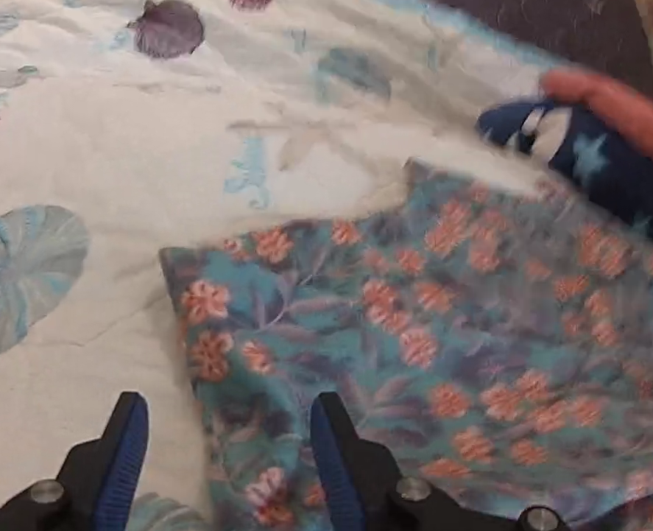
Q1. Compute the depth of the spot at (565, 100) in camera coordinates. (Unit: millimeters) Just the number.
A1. 442

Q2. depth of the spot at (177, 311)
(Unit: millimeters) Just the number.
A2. 170

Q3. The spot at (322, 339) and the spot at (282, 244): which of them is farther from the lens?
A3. spot at (282, 244)

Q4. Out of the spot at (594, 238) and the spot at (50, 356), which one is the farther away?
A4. spot at (594, 238)

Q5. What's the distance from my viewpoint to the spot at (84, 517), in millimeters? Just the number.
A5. 63

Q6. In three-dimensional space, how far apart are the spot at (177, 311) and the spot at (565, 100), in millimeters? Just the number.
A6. 480

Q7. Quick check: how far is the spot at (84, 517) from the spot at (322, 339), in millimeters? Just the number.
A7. 122

